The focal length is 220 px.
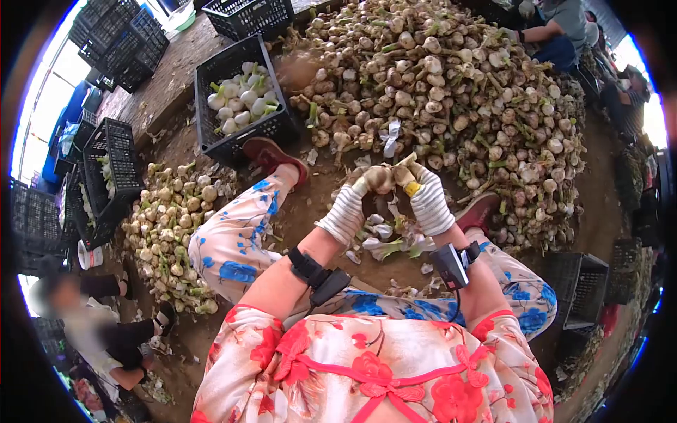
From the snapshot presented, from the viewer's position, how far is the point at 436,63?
484 millimetres

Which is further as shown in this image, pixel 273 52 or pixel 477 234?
pixel 273 52

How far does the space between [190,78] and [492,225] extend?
1.419m

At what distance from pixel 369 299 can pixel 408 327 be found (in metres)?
0.125

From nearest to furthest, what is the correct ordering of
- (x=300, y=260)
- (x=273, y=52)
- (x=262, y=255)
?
1. (x=300, y=260)
2. (x=262, y=255)
3. (x=273, y=52)

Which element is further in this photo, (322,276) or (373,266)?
(373,266)

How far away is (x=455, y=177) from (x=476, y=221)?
7.58 inches

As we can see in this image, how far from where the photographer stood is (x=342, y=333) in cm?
21.1

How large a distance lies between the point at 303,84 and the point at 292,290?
76.8 centimetres

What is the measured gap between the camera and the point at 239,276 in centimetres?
34.1

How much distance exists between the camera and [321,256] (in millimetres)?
322

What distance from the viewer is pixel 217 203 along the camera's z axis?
2.324 ft

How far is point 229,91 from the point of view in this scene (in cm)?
63.6

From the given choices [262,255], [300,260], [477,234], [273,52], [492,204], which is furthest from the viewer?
[273,52]

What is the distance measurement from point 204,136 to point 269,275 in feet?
1.722

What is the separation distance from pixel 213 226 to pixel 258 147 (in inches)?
13.02

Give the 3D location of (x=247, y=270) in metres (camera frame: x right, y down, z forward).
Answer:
(-0.167, 0.120, 0.347)

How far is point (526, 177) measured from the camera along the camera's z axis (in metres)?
0.476

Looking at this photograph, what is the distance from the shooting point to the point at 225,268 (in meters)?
0.332

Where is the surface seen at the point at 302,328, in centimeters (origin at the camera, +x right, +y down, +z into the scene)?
(-4.8, 15.2, 22.9)

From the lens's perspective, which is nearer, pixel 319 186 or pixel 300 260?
pixel 300 260

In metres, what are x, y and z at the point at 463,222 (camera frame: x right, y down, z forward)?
(0.374, 0.060, 0.592)

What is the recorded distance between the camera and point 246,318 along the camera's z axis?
0.797ft
